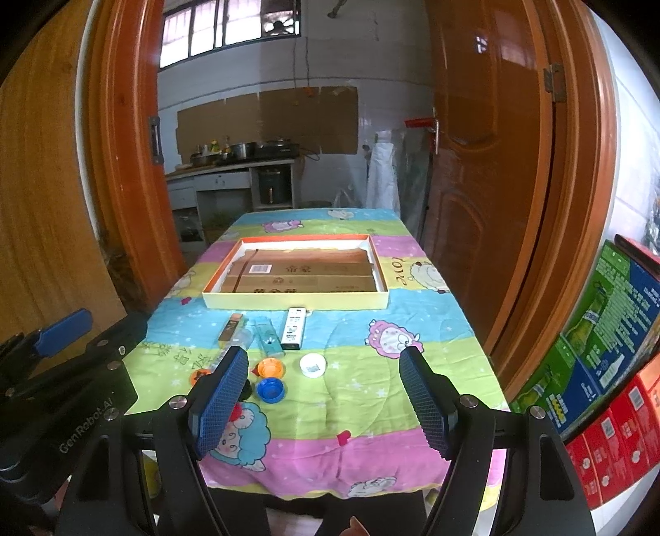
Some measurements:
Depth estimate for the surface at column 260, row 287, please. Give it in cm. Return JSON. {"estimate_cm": 44.4}
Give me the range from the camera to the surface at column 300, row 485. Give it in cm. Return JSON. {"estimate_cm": 18.5}
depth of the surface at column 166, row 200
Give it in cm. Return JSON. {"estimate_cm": 42.6}
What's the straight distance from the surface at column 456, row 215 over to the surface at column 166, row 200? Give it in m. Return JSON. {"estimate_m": 0.981}
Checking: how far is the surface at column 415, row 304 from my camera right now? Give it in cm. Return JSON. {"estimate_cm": 39.8}
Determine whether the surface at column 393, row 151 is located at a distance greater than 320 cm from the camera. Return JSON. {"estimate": false}
